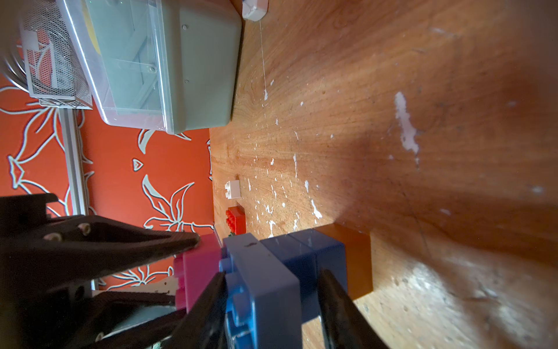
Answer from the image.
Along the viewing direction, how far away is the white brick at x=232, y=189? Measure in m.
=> Around 0.375 m
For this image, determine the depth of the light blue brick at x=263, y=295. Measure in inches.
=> Around 2.7 in
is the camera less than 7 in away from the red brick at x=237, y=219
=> No
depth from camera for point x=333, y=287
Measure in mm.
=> Around 79 mm
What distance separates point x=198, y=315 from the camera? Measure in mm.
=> Around 67 mm
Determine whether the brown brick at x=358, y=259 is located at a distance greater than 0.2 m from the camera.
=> No
